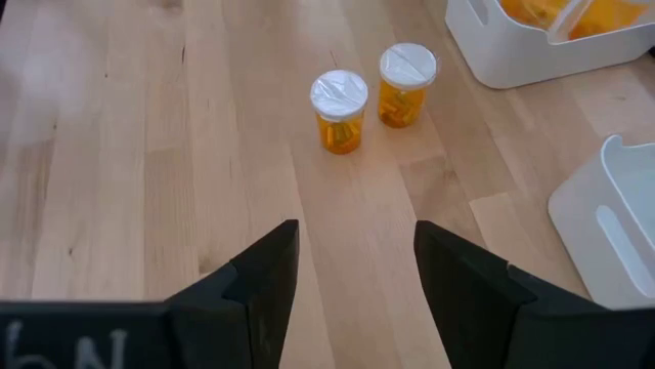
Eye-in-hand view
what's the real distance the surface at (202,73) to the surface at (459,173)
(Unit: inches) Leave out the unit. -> 11.1
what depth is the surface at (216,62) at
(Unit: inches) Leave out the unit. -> 14.3
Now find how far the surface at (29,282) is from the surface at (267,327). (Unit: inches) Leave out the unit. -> 12.1
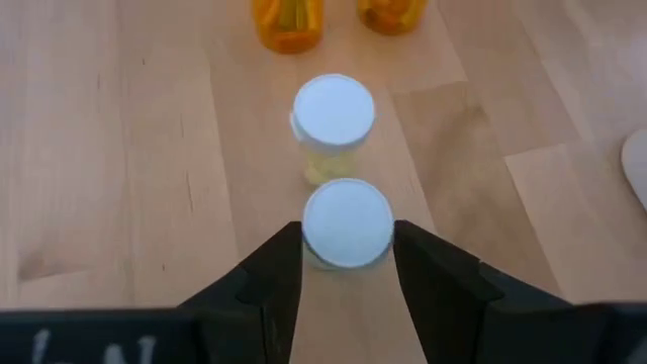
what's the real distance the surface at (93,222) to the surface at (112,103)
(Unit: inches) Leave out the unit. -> 2.4
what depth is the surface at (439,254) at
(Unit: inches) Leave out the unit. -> 3.1
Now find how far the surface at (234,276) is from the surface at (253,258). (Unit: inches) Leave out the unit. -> 0.4
